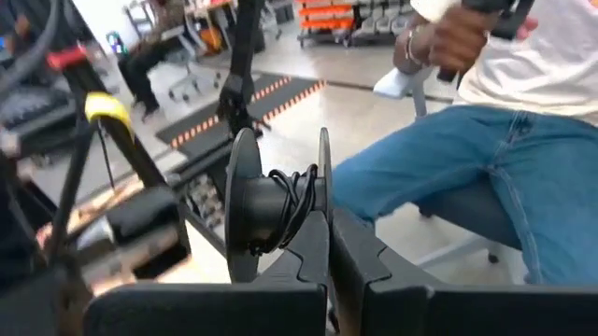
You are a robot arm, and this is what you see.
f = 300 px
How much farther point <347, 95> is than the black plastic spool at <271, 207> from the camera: 245.6 cm.
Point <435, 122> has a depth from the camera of 75.6 cm.
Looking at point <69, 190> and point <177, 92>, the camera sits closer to point <69, 190>.
